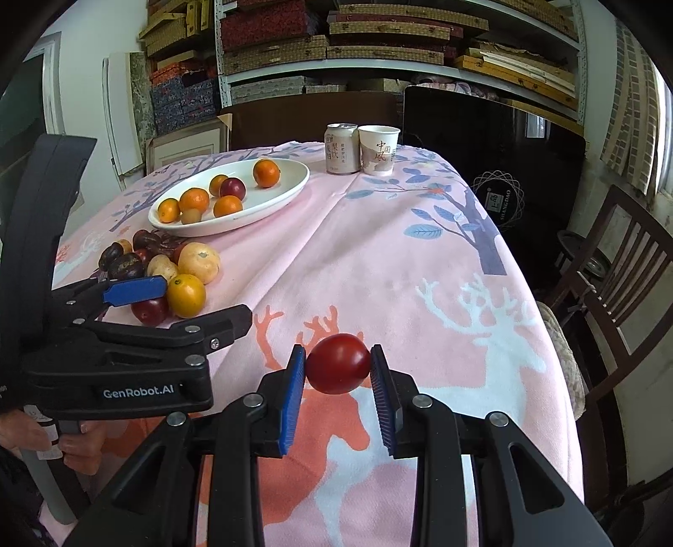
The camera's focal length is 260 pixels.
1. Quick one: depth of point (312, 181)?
0.413 m
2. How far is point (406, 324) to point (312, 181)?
0.320 m
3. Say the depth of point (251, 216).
0.278 m
